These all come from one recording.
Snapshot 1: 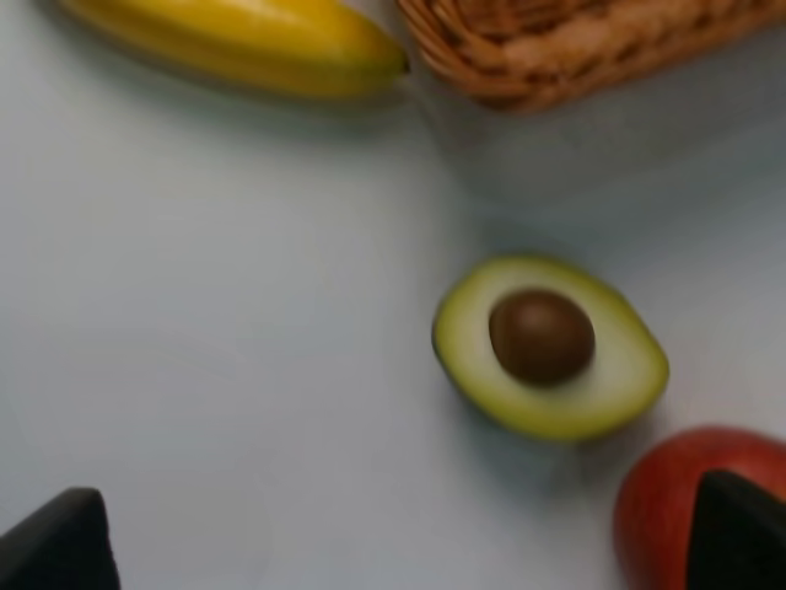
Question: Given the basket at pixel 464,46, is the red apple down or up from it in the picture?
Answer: down

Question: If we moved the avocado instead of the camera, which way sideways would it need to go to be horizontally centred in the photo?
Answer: left

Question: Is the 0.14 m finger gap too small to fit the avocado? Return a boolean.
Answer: False

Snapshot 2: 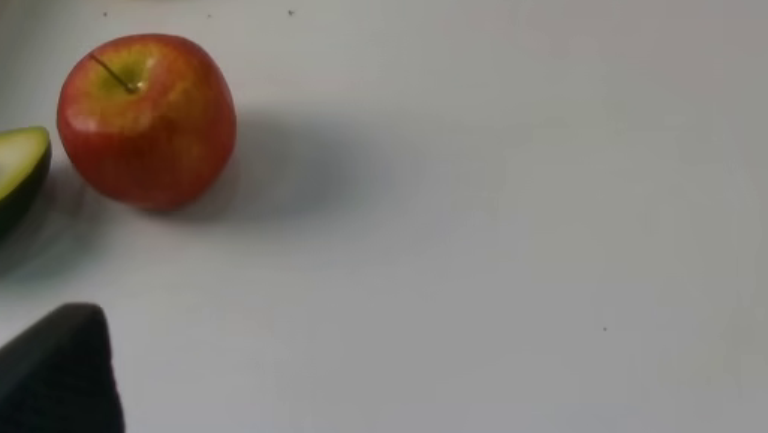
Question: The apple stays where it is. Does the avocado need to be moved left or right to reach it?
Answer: right

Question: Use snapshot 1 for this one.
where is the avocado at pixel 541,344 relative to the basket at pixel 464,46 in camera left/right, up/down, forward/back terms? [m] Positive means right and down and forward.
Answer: 0.028, 0.097, 0.013

